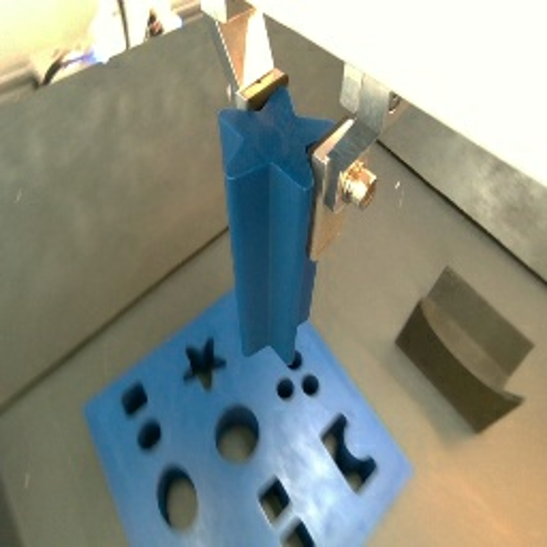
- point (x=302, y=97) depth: 60.4 cm
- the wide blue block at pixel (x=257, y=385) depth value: 35.0 cm
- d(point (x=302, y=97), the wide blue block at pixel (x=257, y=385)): 42.2 cm
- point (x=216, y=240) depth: 49.9 cm
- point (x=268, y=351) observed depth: 36.7 cm
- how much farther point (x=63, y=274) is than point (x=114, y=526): 6.4 cm
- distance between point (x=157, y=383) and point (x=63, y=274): 16.0 cm
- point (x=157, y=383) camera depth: 34.5 cm
